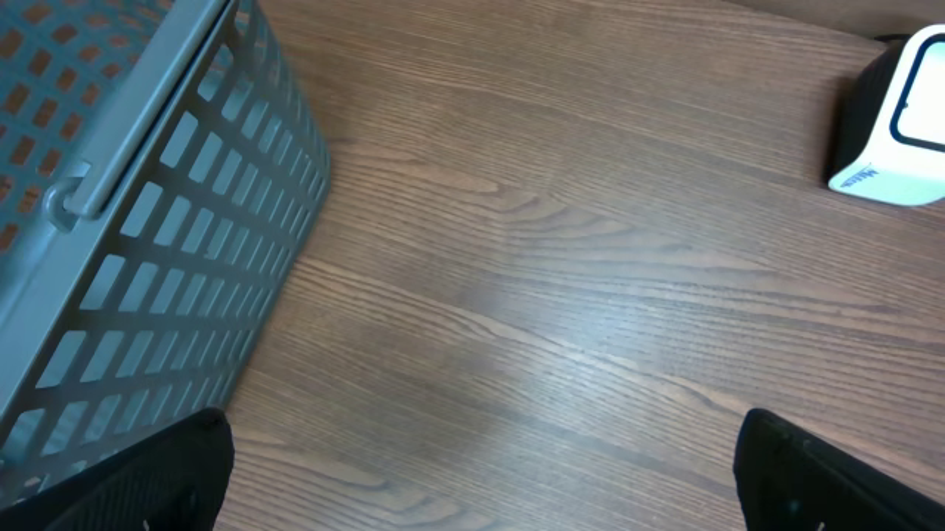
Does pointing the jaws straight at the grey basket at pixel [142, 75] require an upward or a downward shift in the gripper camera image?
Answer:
Up.
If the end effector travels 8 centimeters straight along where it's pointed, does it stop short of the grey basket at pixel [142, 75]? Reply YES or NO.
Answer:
YES.
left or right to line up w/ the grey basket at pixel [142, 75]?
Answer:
Left.
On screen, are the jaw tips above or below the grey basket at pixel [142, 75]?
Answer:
Below.
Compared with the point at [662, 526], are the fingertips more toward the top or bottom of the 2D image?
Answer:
Top.
